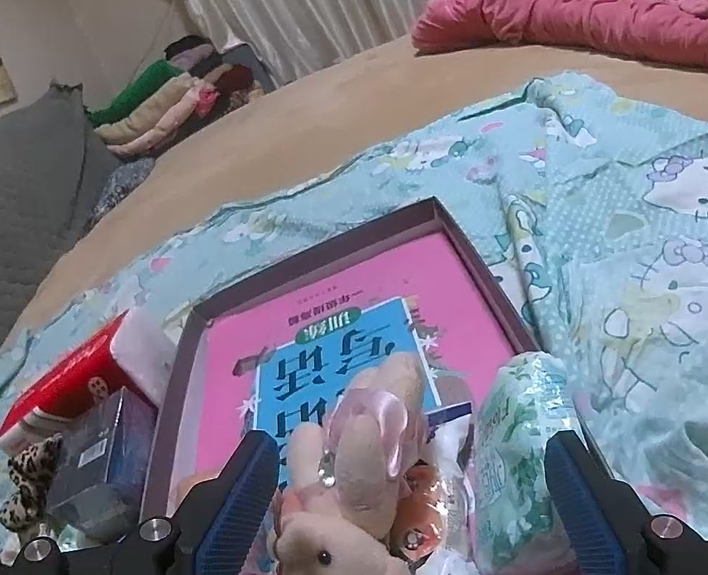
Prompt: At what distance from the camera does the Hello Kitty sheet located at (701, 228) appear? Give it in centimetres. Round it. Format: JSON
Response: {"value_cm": 22}

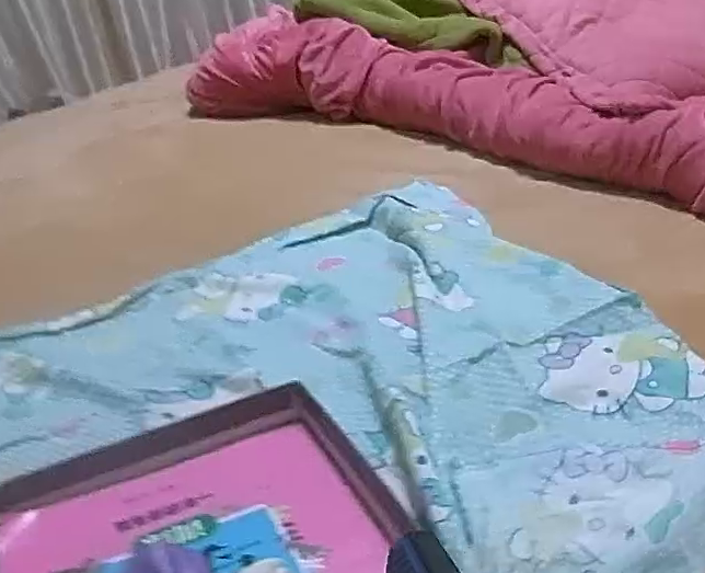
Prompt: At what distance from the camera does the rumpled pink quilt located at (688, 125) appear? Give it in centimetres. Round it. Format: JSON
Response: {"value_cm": 64}

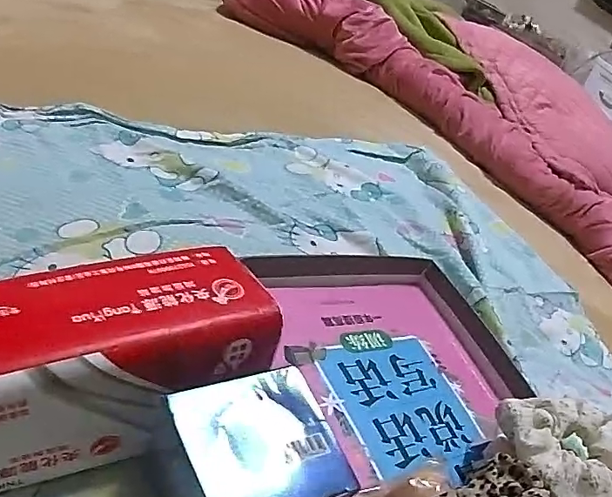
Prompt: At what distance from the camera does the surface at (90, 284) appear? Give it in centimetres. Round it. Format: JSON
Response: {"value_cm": 24}

